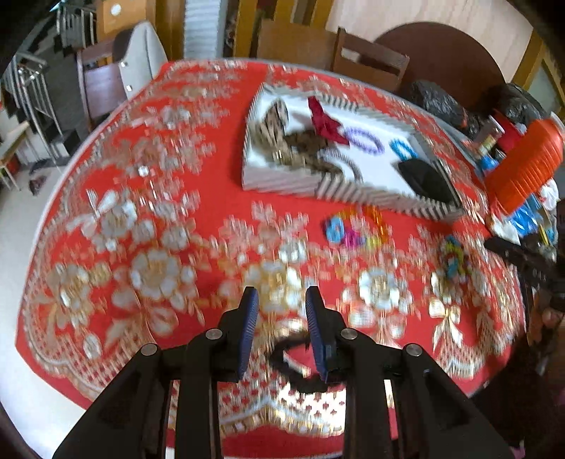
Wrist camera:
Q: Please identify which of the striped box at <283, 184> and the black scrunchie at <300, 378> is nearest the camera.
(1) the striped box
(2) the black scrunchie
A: (2)
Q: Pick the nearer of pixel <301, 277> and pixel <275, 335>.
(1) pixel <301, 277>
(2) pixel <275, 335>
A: (2)
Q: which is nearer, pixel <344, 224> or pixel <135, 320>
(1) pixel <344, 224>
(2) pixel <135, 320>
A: (2)
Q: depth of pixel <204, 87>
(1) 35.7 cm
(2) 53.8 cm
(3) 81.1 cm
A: (1)
